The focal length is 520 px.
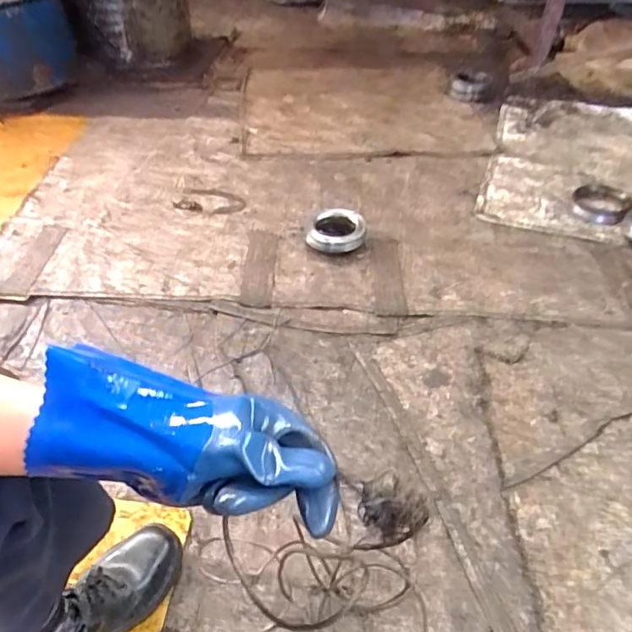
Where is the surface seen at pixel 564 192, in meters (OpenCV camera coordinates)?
(0.693, -0.341, 1.523)

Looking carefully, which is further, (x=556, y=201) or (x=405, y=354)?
(x=556, y=201)

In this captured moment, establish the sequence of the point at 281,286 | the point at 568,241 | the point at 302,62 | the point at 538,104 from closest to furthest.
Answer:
1. the point at 281,286
2. the point at 568,241
3. the point at 538,104
4. the point at 302,62

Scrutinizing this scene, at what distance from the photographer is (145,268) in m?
1.23

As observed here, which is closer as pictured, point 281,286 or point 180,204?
point 281,286

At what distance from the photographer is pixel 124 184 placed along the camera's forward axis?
153.4cm

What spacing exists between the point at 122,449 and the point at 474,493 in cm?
67.8

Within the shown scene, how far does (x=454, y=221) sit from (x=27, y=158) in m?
1.33

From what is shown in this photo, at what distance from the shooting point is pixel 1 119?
1872 millimetres

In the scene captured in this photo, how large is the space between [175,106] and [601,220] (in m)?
1.40

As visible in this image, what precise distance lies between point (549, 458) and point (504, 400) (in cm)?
13.2

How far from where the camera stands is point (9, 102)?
1.99 metres

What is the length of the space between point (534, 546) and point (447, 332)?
45.5cm

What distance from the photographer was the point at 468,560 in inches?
29.96

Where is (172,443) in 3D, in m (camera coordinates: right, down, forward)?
(-0.092, 0.082, 0.322)

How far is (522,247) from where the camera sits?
4.288 feet

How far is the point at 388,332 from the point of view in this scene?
3.592ft

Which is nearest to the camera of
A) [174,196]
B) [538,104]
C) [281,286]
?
[281,286]

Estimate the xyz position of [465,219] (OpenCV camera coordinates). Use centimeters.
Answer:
(38.8, -24.8, 140.1)

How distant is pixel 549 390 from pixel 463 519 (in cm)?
33.8

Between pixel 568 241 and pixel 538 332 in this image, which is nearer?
pixel 538 332

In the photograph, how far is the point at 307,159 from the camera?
163.0 centimetres

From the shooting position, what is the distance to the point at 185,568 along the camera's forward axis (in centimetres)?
72.8
